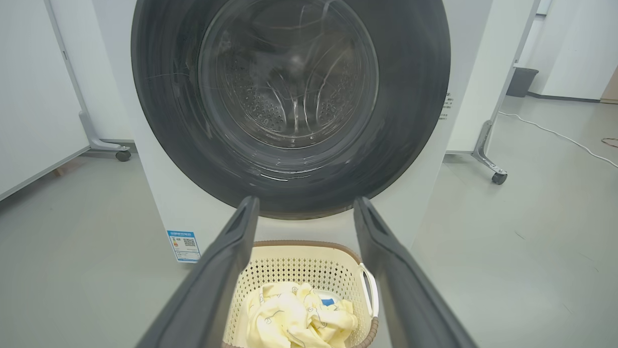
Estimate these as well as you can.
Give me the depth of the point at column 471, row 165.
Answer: 121.3cm
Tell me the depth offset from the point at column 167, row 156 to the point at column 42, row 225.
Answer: 30.2cm
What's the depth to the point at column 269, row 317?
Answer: 43.0cm
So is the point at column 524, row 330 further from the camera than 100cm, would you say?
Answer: No
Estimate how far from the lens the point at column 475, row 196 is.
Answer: 99.3cm
